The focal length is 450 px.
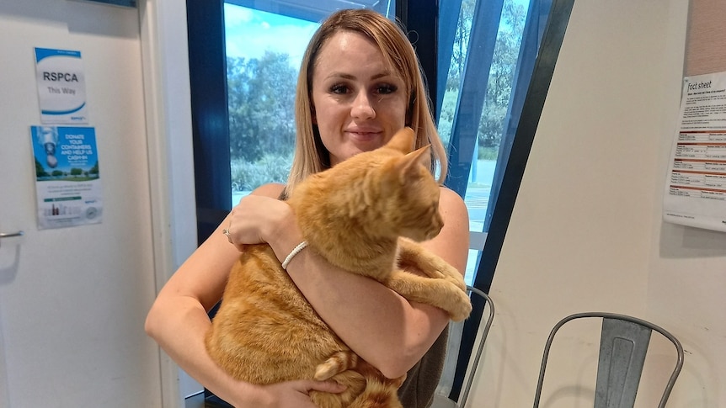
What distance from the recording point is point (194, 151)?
8.13ft

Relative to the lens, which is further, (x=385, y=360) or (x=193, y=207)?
(x=193, y=207)

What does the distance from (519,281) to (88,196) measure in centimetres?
220

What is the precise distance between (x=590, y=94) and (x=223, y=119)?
189 centimetres

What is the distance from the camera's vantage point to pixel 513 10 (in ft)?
7.72

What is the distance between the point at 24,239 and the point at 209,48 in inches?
52.2

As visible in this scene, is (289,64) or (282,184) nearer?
(282,184)

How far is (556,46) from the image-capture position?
1.99 metres

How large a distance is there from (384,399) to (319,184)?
0.44 meters

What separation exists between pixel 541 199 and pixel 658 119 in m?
0.54

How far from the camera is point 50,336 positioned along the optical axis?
2.23 metres

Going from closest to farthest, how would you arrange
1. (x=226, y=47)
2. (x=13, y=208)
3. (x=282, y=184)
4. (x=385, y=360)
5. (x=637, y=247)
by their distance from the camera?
1. (x=385, y=360)
2. (x=282, y=184)
3. (x=637, y=247)
4. (x=13, y=208)
5. (x=226, y=47)

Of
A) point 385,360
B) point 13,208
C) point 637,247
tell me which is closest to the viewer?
point 385,360

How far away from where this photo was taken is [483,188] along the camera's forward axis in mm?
2520

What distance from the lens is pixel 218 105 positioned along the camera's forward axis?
8.33 ft

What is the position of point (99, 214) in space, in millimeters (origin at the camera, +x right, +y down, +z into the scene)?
(-1384, 53, 2346)

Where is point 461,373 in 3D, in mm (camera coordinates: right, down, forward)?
(530, 914, 2408)

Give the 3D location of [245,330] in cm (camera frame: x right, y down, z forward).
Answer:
(-23, 24, 86)

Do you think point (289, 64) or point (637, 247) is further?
point (289, 64)

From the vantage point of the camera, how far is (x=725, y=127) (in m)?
1.44

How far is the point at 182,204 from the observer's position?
2420 mm

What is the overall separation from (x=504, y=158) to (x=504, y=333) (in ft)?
3.00

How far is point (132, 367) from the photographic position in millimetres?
2541
